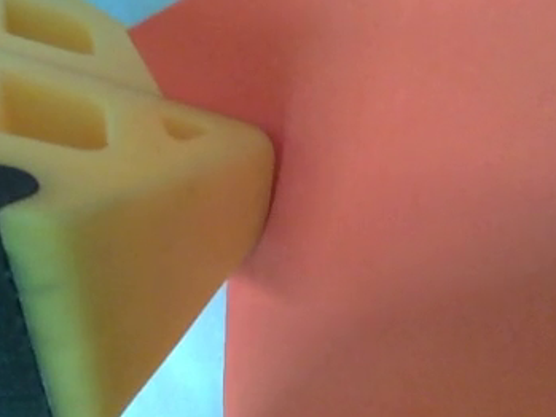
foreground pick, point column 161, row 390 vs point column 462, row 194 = point column 462, row 194
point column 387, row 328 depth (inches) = 2.8
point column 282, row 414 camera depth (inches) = 3.3
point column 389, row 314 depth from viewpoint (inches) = 2.8
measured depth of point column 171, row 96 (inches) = 3.5
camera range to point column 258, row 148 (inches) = 2.9
